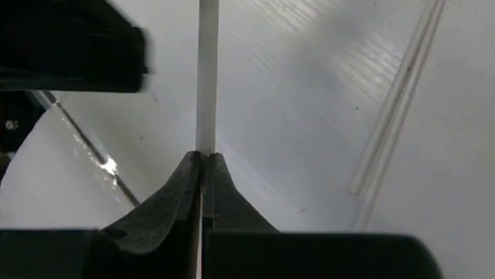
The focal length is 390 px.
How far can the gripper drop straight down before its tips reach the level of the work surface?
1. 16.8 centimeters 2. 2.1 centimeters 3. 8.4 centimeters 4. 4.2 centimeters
1.
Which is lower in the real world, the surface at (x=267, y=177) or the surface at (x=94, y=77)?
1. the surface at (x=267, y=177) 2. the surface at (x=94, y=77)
1.
